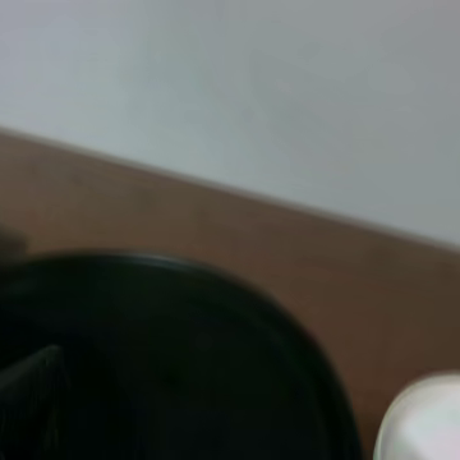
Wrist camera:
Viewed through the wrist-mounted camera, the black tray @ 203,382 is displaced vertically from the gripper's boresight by 6.7 in down.
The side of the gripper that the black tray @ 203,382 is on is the left.
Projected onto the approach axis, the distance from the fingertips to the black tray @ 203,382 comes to 6.7 in.
